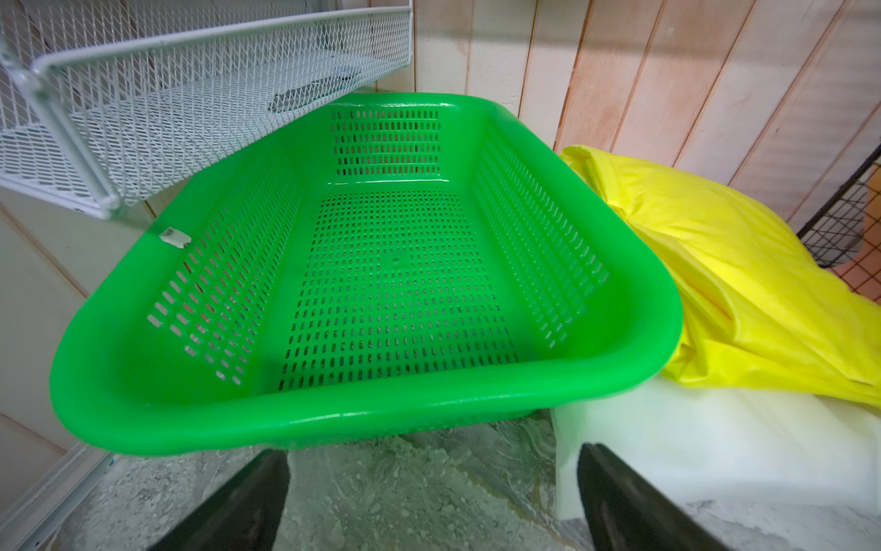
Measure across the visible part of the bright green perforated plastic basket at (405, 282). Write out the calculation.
True span ≈ 25.2 cm
Edges: (85, 302), (630, 230)
Span in pixels = √((630 - 85)² + (302 - 230)²) = 550 px
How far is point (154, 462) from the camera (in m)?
0.18
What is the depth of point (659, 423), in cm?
15.3
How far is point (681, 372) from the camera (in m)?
0.17
